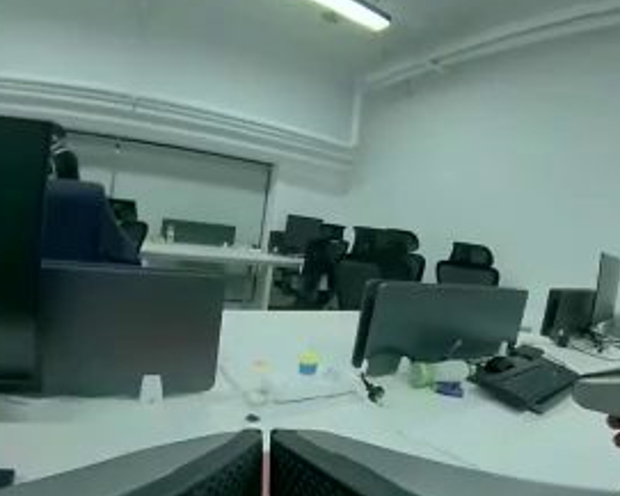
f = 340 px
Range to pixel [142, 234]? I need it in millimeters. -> I'd say 2315 millimeters.
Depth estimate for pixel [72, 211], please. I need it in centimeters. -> The camera is 100.9 centimeters from pixel [72, 211].
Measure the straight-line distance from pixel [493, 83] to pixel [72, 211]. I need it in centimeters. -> It comes to 326.7 centimeters.
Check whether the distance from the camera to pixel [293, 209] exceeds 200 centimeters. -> Yep
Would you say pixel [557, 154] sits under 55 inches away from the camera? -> Nope
